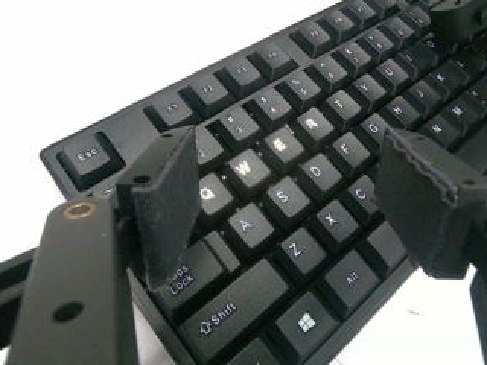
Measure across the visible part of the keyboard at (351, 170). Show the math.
Real span: about 13.1 cm
Edges: (281, 32), (407, 277)
Span in the image = sqrt((407 - 281)^2 + (277 - 32)^2) = 276 px
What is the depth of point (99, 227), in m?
0.069
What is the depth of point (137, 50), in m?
0.173
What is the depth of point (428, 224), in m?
0.069
